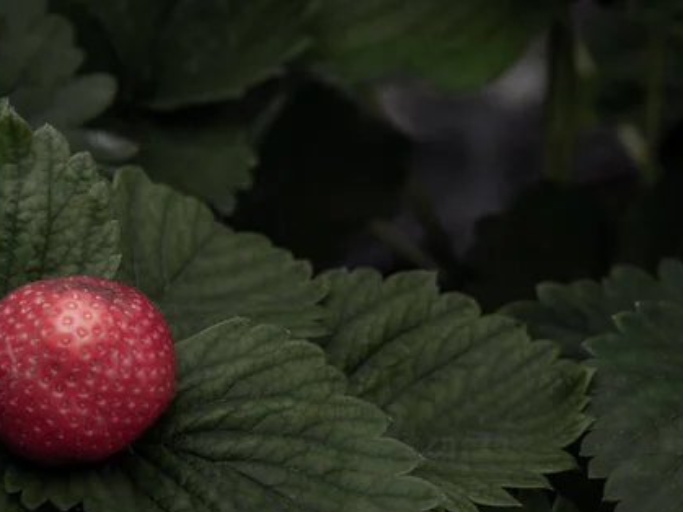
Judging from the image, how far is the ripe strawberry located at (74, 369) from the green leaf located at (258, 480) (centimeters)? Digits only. 3.2
